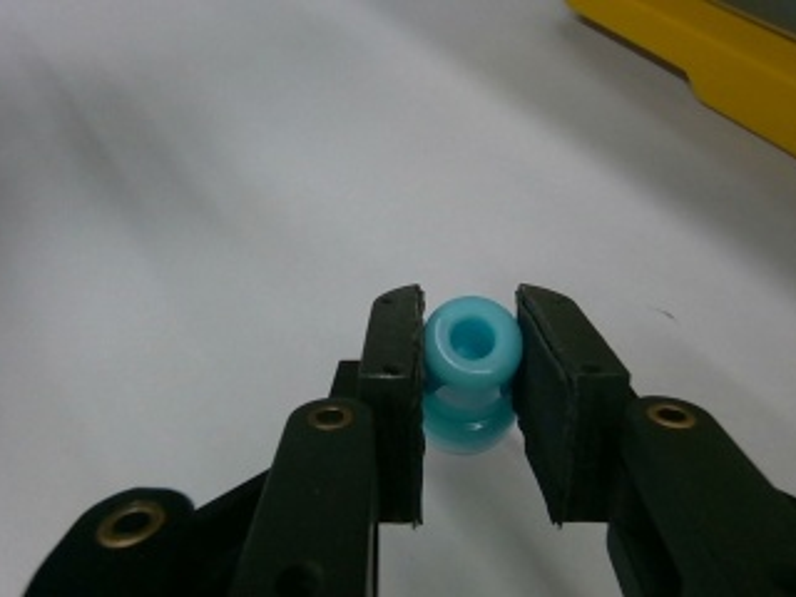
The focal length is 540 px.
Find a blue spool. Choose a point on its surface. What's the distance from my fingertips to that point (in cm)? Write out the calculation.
Where the fingertips would meet: at (466, 339), depth ≈ 11.2 cm
Blue spool: at (471, 329), depth ≈ 9.4 cm
Ahead = object depth − fingertip depth = 9.4 − 11.2 = -1.8 cm
Right of the fingertips ≈ -0.1 cm
Down from the fingertips ≈ -0.3 cm
Straight-line distance = √(ahead² + right² + down²) = √((-1.8)² + (-0.1)² + (-0.3)²) = 1.8 cm
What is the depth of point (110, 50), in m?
0.257
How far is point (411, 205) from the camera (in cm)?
18.5
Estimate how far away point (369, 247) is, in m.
0.179
